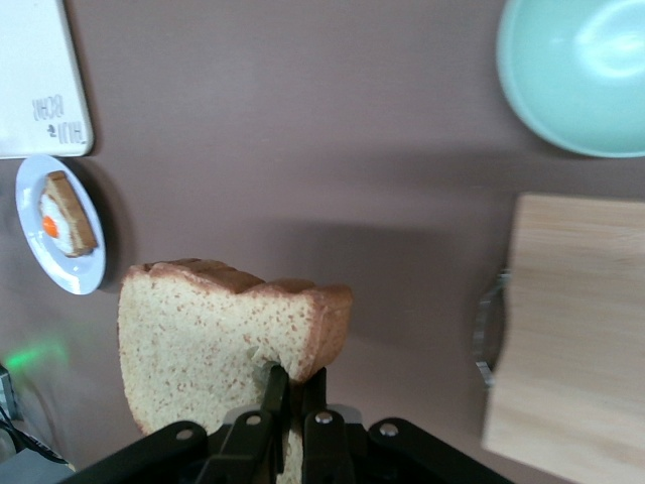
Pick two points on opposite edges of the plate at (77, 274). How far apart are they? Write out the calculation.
Actual size ≈ 21.4 cm
Opposite edges: (33, 156), (88, 292)
Size in the image = √((88 − 33)² + (292 − 156)²) = 147 px
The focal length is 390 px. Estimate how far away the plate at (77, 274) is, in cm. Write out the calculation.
Distance = focal length × actual size ÷ size in the image = 390 × 21.4 ÷ 147 = 56.8 cm
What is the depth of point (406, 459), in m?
0.097
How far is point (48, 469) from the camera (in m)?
0.957
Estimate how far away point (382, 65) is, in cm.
31.9
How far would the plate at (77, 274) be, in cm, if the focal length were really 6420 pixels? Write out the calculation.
Distance = focal length × actual size ÷ size in the image = 6420 × 21.4 ÷ 147 = 934.6 cm
